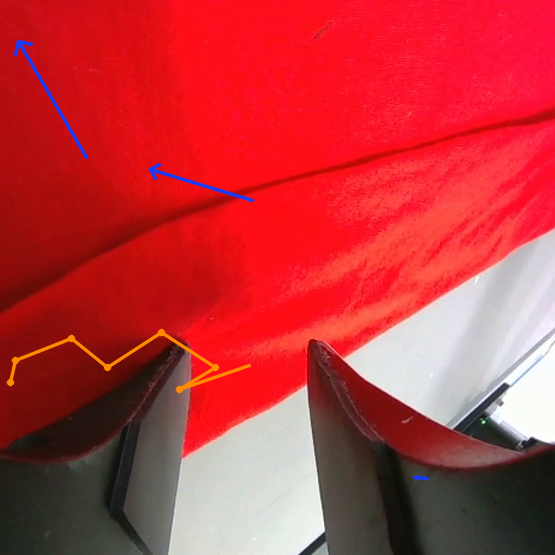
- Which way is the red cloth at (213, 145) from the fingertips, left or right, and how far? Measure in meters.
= 0.008 to the left
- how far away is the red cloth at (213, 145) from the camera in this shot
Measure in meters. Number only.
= 0.112
